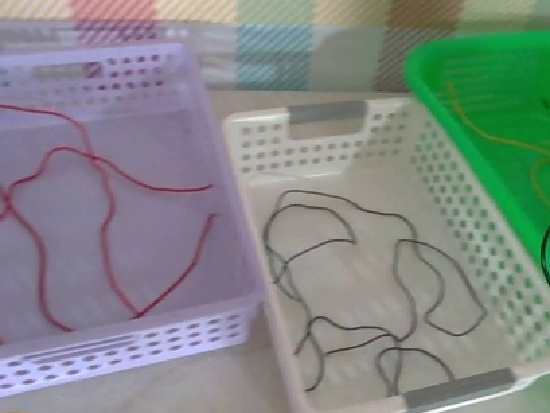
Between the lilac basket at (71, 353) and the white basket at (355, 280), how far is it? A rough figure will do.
Close to 243 millimetres.
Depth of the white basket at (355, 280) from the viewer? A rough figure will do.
The camera is 473 millimetres from the white basket at (355, 280).
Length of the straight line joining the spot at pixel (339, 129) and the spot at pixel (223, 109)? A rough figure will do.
It's about 162 millimetres.
